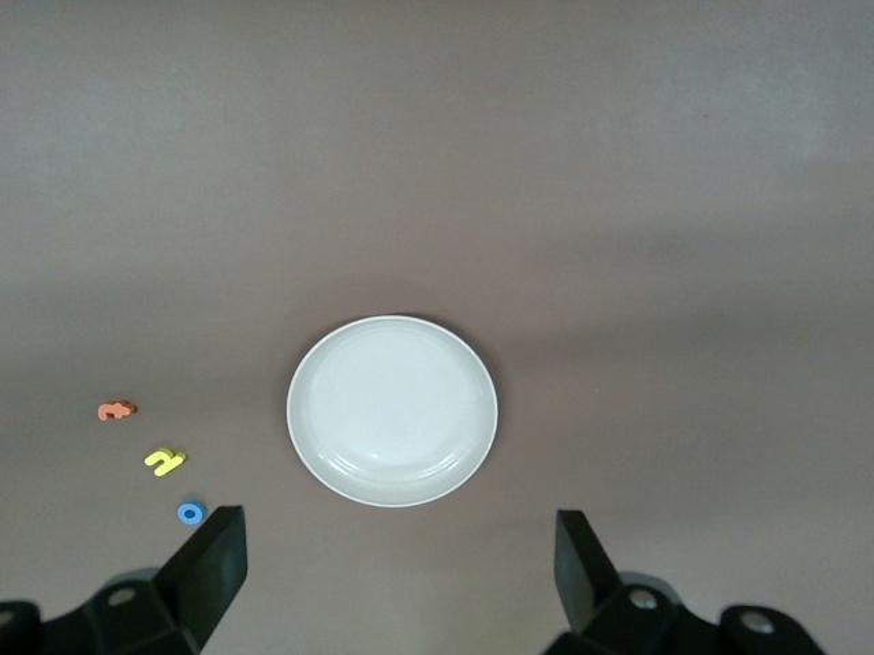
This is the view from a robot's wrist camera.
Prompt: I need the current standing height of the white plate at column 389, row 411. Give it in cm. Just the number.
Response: 1.7

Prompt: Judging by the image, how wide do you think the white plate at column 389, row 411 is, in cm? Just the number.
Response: 19.6

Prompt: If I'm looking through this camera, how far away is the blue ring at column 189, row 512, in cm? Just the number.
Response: 54.6

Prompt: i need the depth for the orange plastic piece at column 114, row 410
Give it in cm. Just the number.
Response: 50.6

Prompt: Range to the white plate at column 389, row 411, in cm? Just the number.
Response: 51.6

